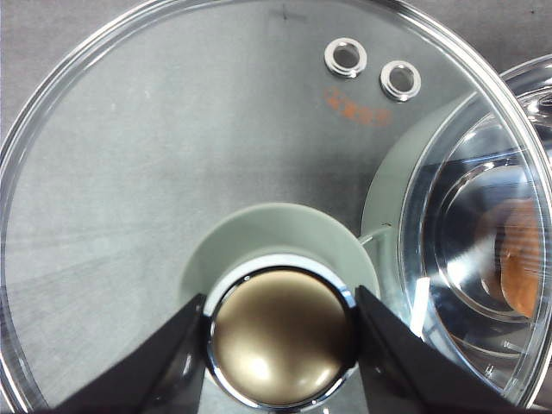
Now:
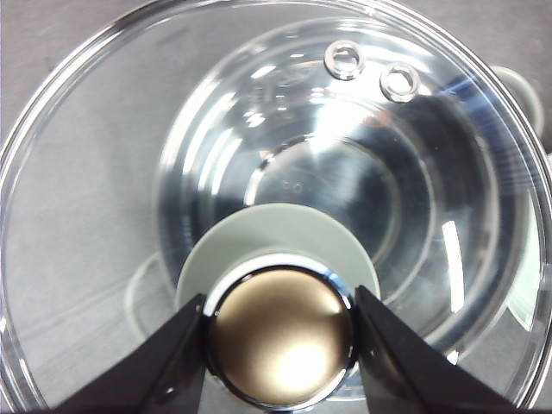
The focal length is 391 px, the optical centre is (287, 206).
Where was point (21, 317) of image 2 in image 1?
[188, 234]
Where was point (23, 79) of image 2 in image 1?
[259, 18]
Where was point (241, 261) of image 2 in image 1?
moved
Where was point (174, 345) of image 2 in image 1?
on the gripper
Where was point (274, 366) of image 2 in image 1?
moved
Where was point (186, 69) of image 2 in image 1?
[414, 54]
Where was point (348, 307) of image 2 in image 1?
moved
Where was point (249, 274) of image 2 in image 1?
moved
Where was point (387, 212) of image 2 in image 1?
out of view
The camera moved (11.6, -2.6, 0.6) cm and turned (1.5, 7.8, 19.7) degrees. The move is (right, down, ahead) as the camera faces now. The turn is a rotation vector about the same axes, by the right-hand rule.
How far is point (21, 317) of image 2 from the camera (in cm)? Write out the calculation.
Same point in image 1: (188, 234)
Lens distortion: small
Corrected for the turn = (188, 234) rotated by (-1.5, -7.8, -19.7) degrees = (148, 288)
Parallax in x = 148 − 21 = 127 px
Pixels from centre = 148 − 287 = -139 px
Depth = (focal length × move right − pixels from centre × move ahead) / parallax = (391 × 11.6 − (-139) × 0.6) / 127 = (4535.6 − (-83.4)) / 127 = 4619 / 127 = 36.4 cm
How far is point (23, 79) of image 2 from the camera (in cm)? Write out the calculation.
Same point in image 1: (259, 18)
Lens distortion: small
Corrected for the turn = (259, 18) rotated by (-1.5, -7.8, -19.7) degrees = (145, 55)
Parallax in x = 145 − 23 = 122 px
Pixels from centre = 145 − 287 = -142 px
Depth = (focal length × move right − pixels from centre × move ahead) / parallax = (391 × 11.6 − (-142) × 0.6) / 122 = (4535.6 − (-85.2)) / 122 = 4620.8 / 122 = 37.9 cm
